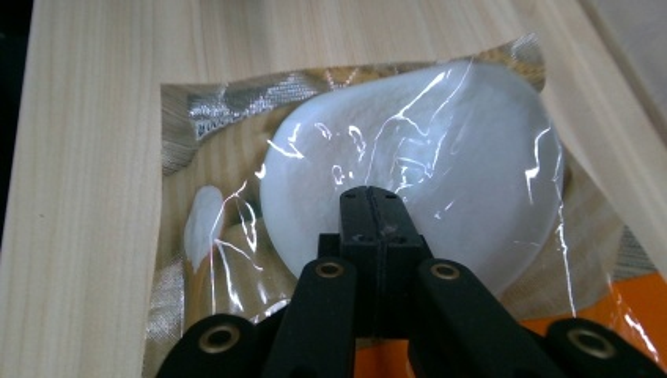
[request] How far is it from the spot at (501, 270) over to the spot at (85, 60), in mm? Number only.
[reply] 190
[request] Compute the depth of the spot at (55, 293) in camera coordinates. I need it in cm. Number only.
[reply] 12.0
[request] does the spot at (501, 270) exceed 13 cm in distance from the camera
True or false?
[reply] false
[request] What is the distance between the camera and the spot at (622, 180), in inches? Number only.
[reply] 5.1
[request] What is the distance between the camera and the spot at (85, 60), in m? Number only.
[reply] 0.156
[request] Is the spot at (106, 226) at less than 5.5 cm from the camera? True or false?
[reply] false
